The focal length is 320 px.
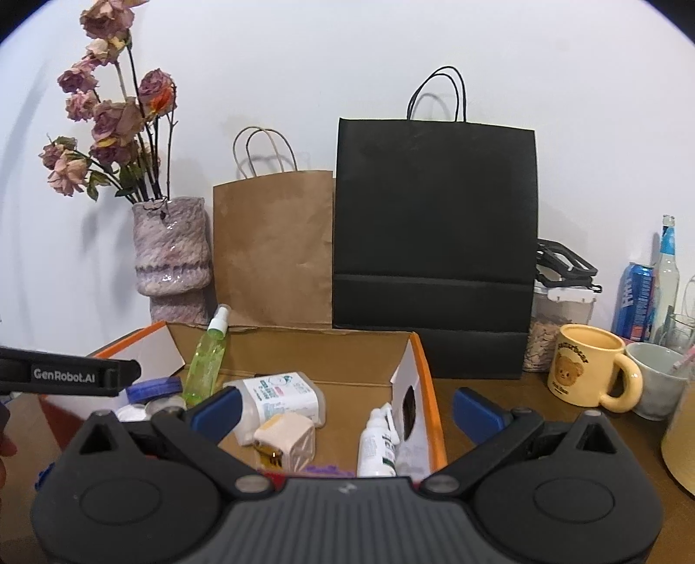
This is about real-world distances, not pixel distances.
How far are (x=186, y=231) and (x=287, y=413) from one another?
0.336 m

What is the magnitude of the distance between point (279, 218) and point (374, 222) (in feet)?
0.477

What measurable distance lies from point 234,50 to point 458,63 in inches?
15.71

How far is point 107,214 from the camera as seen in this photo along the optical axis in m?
0.551

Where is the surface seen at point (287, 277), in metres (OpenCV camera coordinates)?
(-0.086, -0.050, 0.444)

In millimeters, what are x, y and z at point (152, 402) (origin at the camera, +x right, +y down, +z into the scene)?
(-199, 90, 274)

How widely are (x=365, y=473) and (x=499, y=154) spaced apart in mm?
367

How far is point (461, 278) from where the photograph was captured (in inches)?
14.64

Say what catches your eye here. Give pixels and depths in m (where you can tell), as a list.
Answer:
- black paper bag (435, 243): 0.368 m
- grey cup (660, 378)
- white wipes pack (280, 397): 0.270 m
- beige cube (287, 441): 0.218 m
- small white spray bottle (377, 443): 0.235 m
- green spray bottle (207, 360): 0.326 m

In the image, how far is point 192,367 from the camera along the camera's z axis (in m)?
0.319

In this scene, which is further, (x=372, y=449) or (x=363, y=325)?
(x=363, y=325)

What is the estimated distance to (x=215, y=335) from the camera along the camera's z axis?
13.76 inches

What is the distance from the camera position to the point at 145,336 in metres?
0.344

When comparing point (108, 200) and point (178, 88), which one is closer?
point (178, 88)

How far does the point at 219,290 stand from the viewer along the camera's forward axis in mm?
496

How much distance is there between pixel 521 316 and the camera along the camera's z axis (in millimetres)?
366

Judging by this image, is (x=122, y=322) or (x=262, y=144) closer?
(x=262, y=144)

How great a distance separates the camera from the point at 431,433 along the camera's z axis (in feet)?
0.604
